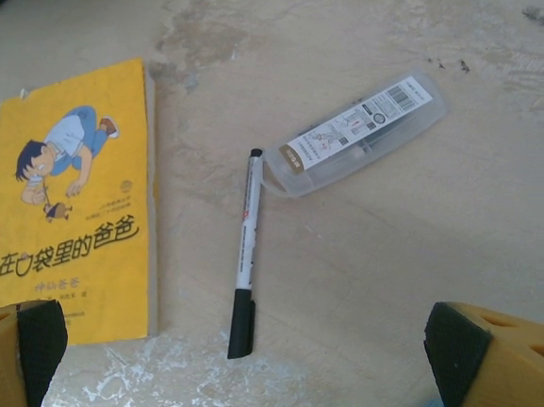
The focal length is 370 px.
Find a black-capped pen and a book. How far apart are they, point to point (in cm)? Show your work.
Black-capped pen: at (245, 253), depth ≈ 24.9 cm
Book: at (68, 207), depth ≈ 27.3 cm
Gap across the image ≈ 13.4 cm
Depth gap = 27.3 - 24.9 = 2.4 cm
Total distance = √(gap across the image² + depth gap²) = √(13.4² + 2.4²) = 13.6 cm
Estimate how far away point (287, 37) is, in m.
0.319
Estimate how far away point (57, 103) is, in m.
0.309
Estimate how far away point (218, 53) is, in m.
0.325
